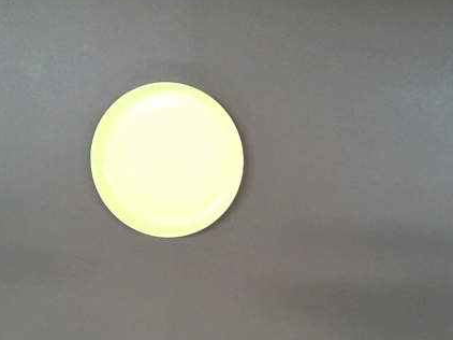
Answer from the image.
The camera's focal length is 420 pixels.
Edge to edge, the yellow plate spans 18.5 cm.
